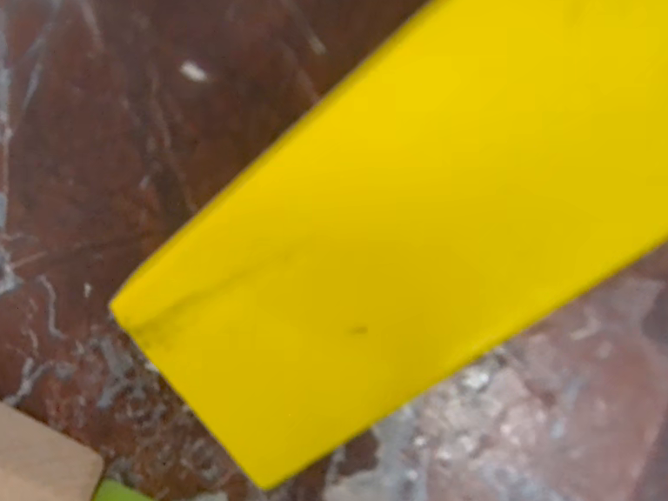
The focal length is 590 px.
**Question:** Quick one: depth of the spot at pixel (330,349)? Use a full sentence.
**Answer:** The camera depth at the spot at pixel (330,349) is 2.7 inches.

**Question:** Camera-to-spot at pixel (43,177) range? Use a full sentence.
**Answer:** The spot at pixel (43,177) sits 2.9 inches from the camera.

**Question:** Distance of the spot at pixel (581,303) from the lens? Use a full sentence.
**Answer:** Relative to the camera, the spot at pixel (581,303) sits at a depth of 3.4 inches.

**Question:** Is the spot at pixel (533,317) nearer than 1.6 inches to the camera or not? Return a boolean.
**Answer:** False

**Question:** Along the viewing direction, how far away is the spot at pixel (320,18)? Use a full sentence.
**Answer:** The camera sees the spot at pixel (320,18) at a depth of 3.0 inches.

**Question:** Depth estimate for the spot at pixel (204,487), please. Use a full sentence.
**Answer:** In camera coordinates, the spot at pixel (204,487) has a depth of 3.5 inches.

